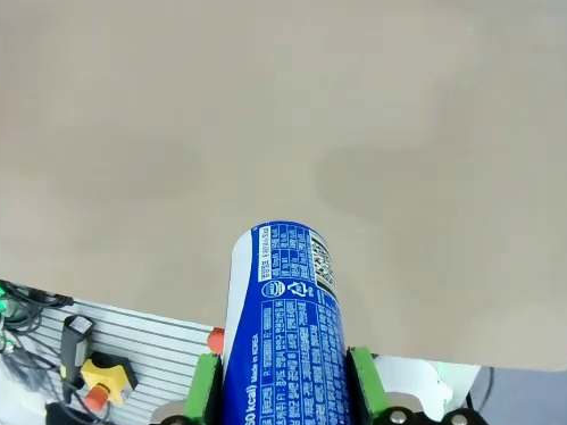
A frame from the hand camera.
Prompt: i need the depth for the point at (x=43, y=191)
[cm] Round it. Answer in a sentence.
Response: Looking through the camera, the point at (x=43, y=191) is about 38 cm away.

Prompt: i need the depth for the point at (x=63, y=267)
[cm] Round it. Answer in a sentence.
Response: Looking through the camera, the point at (x=63, y=267) is about 43 cm away.

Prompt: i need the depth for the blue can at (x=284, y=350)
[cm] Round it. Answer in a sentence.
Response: Looking through the camera, the blue can at (x=284, y=350) is about 14 cm away.

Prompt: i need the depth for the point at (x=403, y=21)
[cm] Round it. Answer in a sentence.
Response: Looking through the camera, the point at (x=403, y=21) is about 26 cm away.

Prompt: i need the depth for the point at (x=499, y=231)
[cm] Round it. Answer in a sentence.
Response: Looking through the camera, the point at (x=499, y=231) is about 31 cm away.

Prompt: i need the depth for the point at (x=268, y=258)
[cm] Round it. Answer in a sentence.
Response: Looking through the camera, the point at (x=268, y=258) is about 18 cm away.

